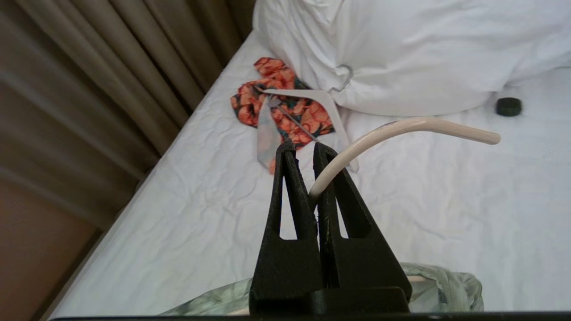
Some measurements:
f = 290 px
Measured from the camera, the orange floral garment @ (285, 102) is 95 centimeters away.
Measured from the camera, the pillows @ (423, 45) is 69 centimeters away.
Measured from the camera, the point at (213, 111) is 107 centimeters away.
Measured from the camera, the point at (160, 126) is 161 centimeters away.
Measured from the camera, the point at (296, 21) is 90 centimeters away.
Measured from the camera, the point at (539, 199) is 63 centimeters away.
